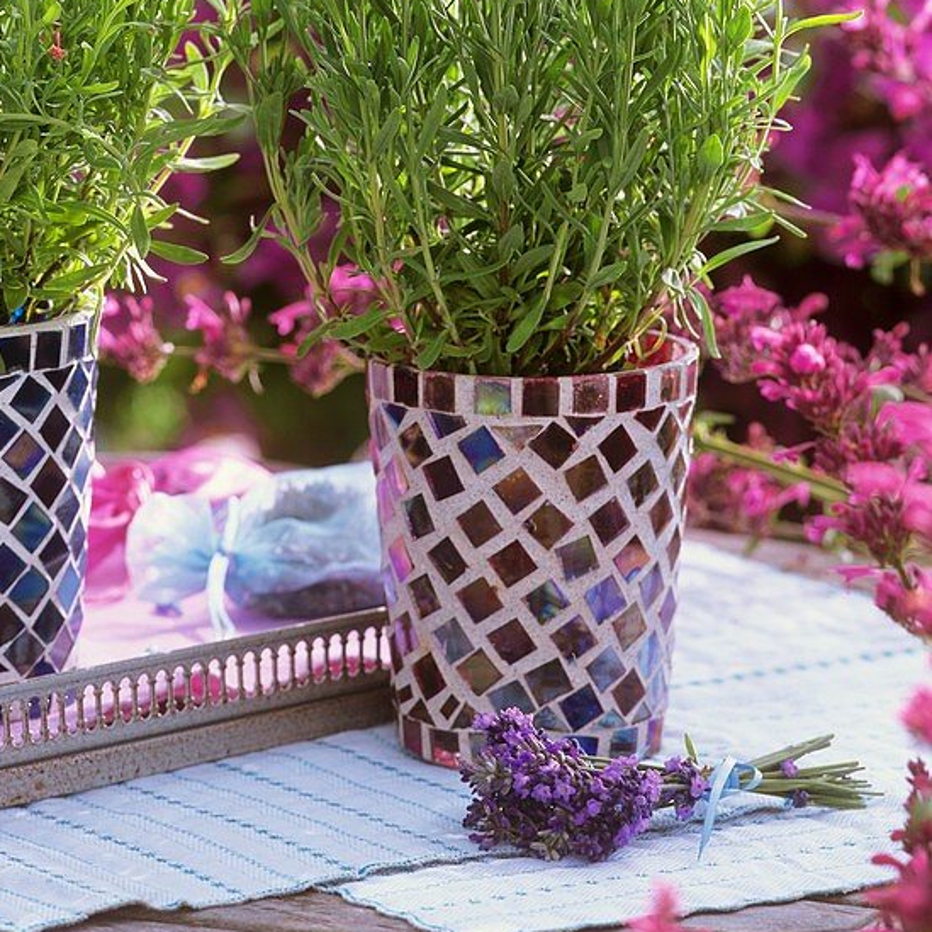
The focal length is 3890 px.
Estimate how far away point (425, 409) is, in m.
1.50
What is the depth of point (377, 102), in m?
1.47
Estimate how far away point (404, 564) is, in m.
1.52
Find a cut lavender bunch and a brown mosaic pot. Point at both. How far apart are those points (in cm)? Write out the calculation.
Cut lavender bunch: at (620, 790), depth ≈ 144.4 cm
Brown mosaic pot: at (533, 547), depth ≈ 148.5 cm
Offset across the image ≈ 8.9 cm
Depth offset = 148.5 − 144.4 = 4.1 cm
Distance = √(offset across the image² + depth offset²) = √(8.9² + 4.1²) = 9.8 cm
